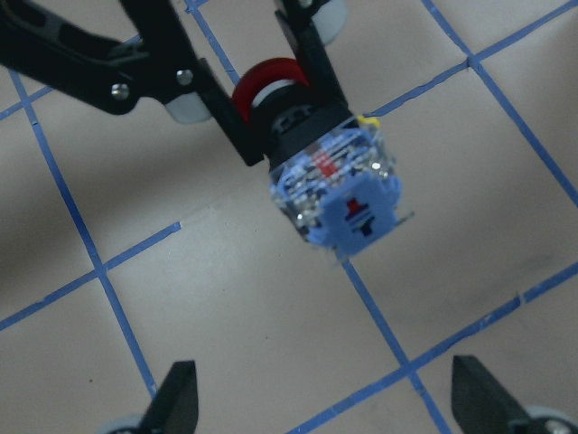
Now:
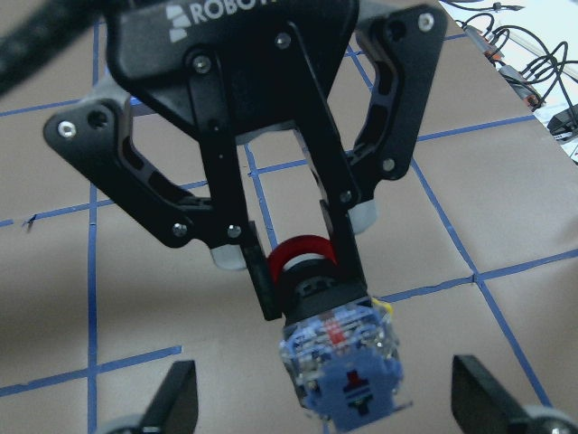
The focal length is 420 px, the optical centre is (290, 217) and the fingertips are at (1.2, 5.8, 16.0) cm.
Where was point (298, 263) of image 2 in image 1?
[267, 96]
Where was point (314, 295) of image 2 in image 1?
[294, 128]
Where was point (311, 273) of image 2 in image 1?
[284, 104]
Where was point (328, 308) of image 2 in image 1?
[312, 140]
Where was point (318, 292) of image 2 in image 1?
[297, 124]
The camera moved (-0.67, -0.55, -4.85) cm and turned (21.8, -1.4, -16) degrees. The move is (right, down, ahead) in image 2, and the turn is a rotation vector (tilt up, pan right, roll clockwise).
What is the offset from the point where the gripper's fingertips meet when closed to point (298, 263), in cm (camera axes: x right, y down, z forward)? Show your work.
Same point in image 1: (267, 96)
Lens distortion: small
With the camera's turn undone = (267, 96) rotated by (-21.8, 1.4, 16) degrees = (289, 257)
Shift in x = 289 - 298 = -9 px, too small to triangulate
Estimated depth ≈ 18.1 cm
Right of the camera = (x - centre x) × depth / focal length = (298 - 290) × 18.1 / 420 = 0.3 cm
Down from the camera = (y - centre y) × depth / focal length = (263 - 217) × 18.1 / 420 = 2.0 cm
From the fingertips = (right, down, depth) - fingertips = (0.3, 2.0, 18.1) - (1.2, 5.8, 16.0) = (-0.9, -3.8, 2.1) cm
Is that point where the fingertips would close? no
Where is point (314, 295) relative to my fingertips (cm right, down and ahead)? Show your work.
Same point in image 1: (294, 128)
Lens distortion: small
With the camera's turn undone = (294, 128) rotated by (-21.8, 1.4, 16) degrees = (306, 294)
Shift in x = 306 - 314 = -8 px, too small to triangulate
Estimated depth ≈ 15.9 cm
Right of the camera = (x - centre x) × depth / focal length = (314 - 290) × 15.9 / 420 = 0.9 cm
Down from the camera = (y - centre y) × depth / focal length = (295 - 217) × 15.9 / 420 = 3.0 cm
From the fingertips = (right, down, depth) - fingertips = (0.9, 3.0, 15.9) - (1.2, 5.8, 16.0) = (-0.3, -2.8, -0.1) cm
Is that point where the fingertips would close? no
